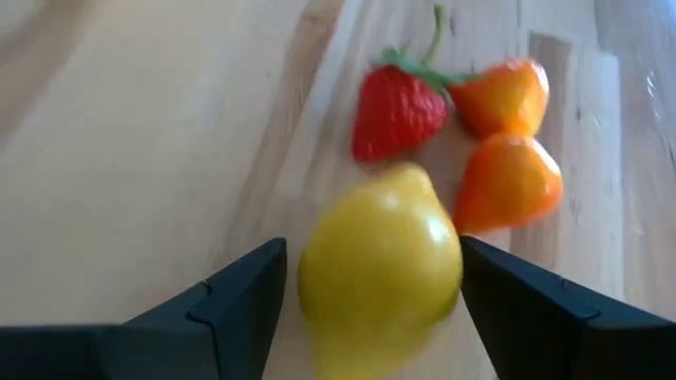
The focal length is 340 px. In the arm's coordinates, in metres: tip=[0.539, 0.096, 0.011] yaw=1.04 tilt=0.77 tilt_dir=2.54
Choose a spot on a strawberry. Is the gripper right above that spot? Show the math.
Strawberry: pixel (402, 109)
Going straight down, the gripper lands at: (377, 247)
Error right in the picture ≈ 0.006 m
Error up in the picture ≈ 0.039 m
Picture right, in the arm's axes = (cos(yaw), sin(yaw)) = (cos(1.04), sin(1.04)) = (0.506, 0.862)
Picture up, in the arm's axes = (-sin(yaw), cos(yaw)) = (-0.862, 0.506)
Move = error right × picture right + error up × picture up = 0.006 × (0.506, 0.862) + 0.039 × (-0.862, 0.506) = (-0.031, 0.025) m
Target = tip + move = (0.539, 0.096) + (-0.031, 0.025) = (0.508, 0.121) m
Length of the move = √((-0.031)² + 0.025²) = 0.040 m
Lined up (within 0.02 m)? 0.040 ≥ 0.02, so no
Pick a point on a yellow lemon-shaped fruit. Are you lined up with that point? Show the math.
Yellow lemon-shaped fruit: pixel (381, 267)
Going straight down, the gripper lands at: (377, 247)
Error right in the picture ≈ -0.004 m
Error up in the picture ≈ -0.011 m
Picture right, in the arm's axes = (cos(yaw), sin(yaw)) = (cos(1.04), sin(1.04)) = (0.506, 0.862)
Picture up, in the arm's axes = (-sin(yaw), cos(yaw)) = (-0.862, 0.506)
Move = error right × picture right + error up × picture up = -0.004 × (0.506, 0.862) + (-0.011) × (-0.862, 0.506) = (0.007, -0.009) m
Target = tip + move = (0.539, 0.096) + (0.007, -0.009) = (0.546, 0.087) m
Length of the move = √(0.007² + (-0.009)²) = 0.011 m
Lined up (within 0.02 m)? 0.011 < 0.02, so yes
